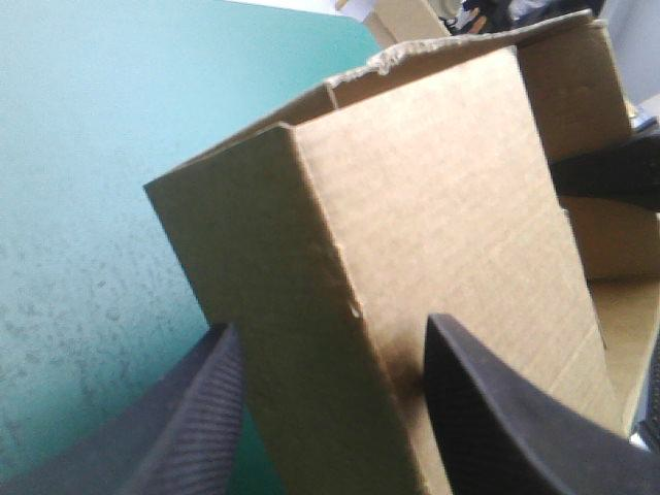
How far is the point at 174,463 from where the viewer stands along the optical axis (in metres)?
0.07

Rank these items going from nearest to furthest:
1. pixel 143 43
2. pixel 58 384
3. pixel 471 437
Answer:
pixel 471 437, pixel 58 384, pixel 143 43

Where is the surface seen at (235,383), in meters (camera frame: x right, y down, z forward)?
(-0.019, 0.035, 0.110)

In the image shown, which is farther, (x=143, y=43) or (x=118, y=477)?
(x=143, y=43)

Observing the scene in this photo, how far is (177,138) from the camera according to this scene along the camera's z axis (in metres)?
0.50

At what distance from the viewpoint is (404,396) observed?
121 mm

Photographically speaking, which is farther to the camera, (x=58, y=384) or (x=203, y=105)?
(x=203, y=105)

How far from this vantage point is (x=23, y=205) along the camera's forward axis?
0.37 m

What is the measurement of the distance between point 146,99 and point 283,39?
0.929 feet

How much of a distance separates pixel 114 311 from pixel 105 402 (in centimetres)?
6.4

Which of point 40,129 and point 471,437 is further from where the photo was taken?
point 40,129

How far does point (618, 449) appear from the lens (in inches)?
2.59

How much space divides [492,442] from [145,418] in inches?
2.07

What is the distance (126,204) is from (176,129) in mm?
113

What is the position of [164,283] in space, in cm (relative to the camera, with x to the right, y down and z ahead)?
(-12.8, 4.9, 40.6)

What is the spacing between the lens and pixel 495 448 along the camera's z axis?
0.08 m

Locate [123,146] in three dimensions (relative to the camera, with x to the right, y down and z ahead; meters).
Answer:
(-0.179, -0.067, 0.454)

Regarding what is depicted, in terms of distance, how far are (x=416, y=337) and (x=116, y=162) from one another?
0.38 metres

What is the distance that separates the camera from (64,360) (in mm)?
333

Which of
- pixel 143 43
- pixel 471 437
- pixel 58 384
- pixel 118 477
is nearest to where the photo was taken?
pixel 118 477

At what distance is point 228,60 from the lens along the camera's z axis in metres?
0.61

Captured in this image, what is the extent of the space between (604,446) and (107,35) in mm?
558

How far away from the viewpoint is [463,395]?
9.1cm
